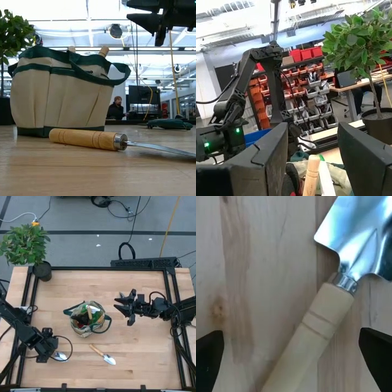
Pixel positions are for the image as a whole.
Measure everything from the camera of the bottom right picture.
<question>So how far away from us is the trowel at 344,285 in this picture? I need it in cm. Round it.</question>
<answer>10</answer>
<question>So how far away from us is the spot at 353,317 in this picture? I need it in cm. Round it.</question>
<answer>11</answer>
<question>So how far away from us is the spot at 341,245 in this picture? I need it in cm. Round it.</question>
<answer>10</answer>
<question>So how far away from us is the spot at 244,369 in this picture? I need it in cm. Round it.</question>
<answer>11</answer>
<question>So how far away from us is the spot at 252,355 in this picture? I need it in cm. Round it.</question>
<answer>11</answer>
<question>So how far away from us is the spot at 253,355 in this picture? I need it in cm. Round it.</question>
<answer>11</answer>
